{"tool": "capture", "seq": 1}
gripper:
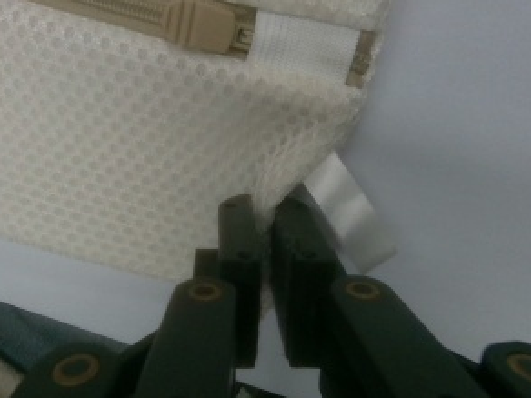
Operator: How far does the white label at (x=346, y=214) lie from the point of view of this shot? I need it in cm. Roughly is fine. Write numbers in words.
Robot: Nine centimetres
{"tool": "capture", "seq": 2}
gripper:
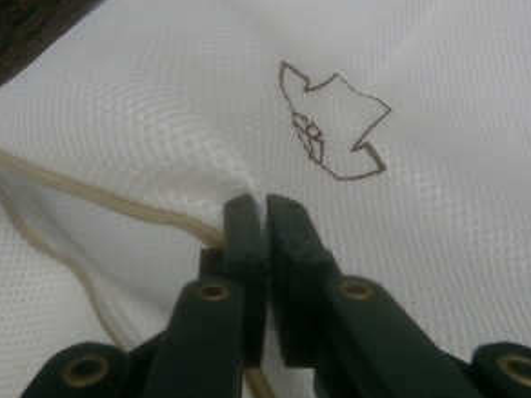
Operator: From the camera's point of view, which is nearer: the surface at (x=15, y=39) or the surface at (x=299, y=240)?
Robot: The surface at (x=299, y=240)
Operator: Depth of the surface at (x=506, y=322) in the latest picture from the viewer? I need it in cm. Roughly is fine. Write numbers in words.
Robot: Eighteen centimetres
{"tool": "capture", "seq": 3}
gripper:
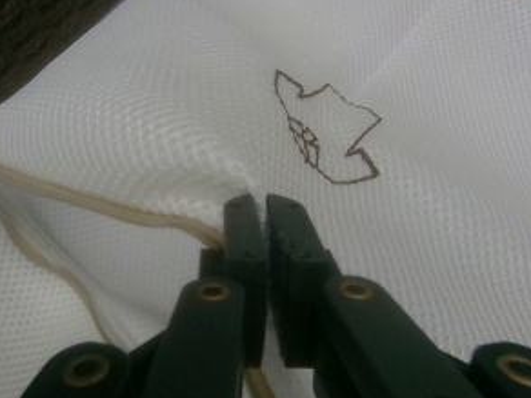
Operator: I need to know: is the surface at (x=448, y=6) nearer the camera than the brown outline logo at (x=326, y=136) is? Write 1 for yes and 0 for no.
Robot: 0
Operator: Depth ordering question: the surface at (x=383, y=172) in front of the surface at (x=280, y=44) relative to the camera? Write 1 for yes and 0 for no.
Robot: 1
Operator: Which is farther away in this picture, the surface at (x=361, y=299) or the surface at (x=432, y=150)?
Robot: The surface at (x=432, y=150)
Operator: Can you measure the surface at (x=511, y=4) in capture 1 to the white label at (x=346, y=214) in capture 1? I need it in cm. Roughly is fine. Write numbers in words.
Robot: Six centimetres
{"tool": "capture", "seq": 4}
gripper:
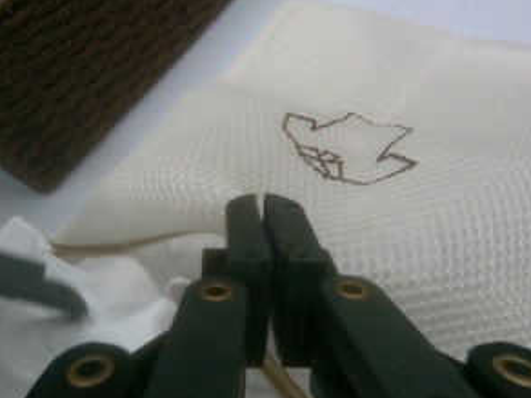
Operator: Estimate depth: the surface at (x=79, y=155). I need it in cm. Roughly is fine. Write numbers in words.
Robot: Twenty-eight centimetres
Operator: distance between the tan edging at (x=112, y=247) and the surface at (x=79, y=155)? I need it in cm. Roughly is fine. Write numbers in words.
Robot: Fourteen centimetres
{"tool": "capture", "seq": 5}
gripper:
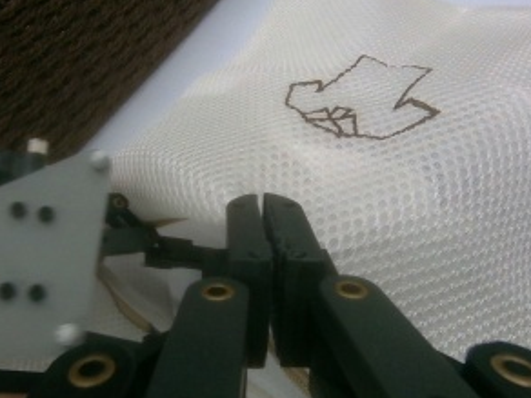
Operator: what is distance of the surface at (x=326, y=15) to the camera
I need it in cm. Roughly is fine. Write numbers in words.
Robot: Thirty centimetres
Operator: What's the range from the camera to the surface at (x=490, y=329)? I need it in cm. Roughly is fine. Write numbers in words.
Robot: Fifteen centimetres
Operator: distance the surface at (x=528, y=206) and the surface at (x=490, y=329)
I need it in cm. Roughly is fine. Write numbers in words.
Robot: Five centimetres
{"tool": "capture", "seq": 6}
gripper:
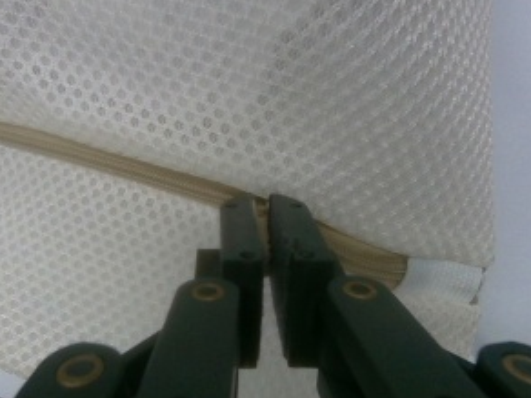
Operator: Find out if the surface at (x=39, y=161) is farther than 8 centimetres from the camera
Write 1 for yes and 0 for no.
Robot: 1
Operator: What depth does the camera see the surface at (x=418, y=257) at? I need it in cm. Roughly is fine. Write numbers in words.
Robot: Ten centimetres
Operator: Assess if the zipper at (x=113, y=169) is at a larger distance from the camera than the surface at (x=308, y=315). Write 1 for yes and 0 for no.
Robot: 1
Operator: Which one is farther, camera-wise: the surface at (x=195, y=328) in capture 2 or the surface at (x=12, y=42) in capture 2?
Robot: The surface at (x=12, y=42) in capture 2
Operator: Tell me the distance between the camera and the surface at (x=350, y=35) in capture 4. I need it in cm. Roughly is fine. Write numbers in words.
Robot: Thirty-two centimetres
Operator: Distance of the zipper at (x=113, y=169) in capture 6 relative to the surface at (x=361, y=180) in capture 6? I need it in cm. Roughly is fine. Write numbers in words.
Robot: Seven centimetres
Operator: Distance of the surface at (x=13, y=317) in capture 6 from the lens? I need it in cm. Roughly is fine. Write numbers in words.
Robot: Twelve centimetres
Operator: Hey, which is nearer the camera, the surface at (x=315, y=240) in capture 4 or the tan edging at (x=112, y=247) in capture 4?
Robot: The surface at (x=315, y=240) in capture 4
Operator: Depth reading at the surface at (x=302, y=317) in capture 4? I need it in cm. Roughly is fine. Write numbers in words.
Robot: Eight centimetres
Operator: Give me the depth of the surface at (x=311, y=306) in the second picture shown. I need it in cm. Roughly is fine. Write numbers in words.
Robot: Eight centimetres
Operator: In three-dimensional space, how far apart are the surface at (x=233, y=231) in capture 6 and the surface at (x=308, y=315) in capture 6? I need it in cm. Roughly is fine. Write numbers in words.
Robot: Two centimetres
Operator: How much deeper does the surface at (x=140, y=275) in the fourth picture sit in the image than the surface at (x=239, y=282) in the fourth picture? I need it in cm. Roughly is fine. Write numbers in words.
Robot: Ten centimetres
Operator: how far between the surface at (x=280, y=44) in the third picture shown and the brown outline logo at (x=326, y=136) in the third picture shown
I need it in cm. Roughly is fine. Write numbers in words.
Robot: Seven centimetres
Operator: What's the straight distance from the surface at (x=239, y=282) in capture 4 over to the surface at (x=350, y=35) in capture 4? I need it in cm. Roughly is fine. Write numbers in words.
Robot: Thirty centimetres
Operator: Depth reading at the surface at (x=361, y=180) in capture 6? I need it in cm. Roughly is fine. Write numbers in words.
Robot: Ten centimetres
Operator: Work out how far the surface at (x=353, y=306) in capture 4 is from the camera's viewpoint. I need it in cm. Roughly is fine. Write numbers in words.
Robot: Seven centimetres
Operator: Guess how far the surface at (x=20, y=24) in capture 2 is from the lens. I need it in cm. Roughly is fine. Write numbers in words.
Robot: Twenty-one centimetres
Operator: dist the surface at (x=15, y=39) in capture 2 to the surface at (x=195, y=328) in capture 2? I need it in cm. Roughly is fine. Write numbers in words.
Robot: Twenty-three centimetres
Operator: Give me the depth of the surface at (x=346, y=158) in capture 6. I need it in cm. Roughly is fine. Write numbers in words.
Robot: Ten centimetres
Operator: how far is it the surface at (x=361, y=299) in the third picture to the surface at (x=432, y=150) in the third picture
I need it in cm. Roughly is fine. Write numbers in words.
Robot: Seventeen centimetres
